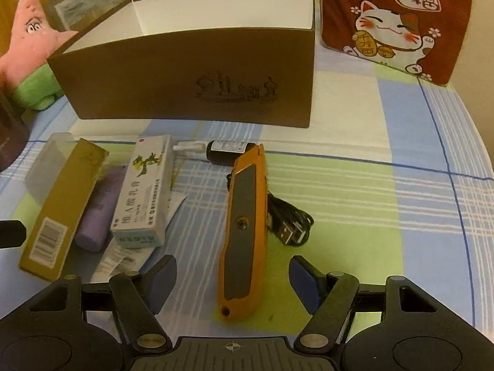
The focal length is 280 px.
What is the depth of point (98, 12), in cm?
49.5
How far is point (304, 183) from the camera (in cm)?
25.6
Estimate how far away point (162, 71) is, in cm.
27.4
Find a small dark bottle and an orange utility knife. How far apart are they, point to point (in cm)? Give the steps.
Small dark bottle: pixel (219, 153), depth ≈ 26.8 cm
Orange utility knife: pixel (242, 261), depth ≈ 19.2 cm
Gap across the image ≈ 9.0 cm
Depth gap = 26.8 - 19.2 = 7.6 cm
Distance = sqrt(gap across the image^2 + depth gap^2) = sqrt(9.0^2 + 7.6^2) = 11.8 cm
